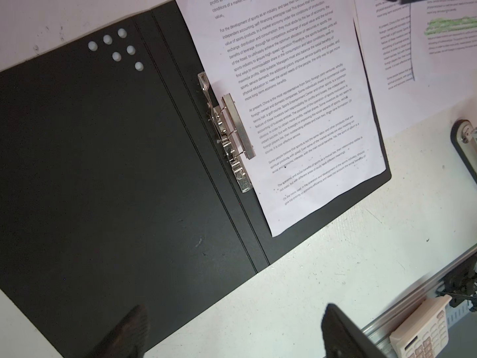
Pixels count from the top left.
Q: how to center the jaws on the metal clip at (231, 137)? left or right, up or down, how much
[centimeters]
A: The offset is 0.4 centimetres to the right and 2.8 centimetres up.
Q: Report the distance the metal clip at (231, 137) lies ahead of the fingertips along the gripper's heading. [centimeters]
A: 19.8 centimetres ahead.
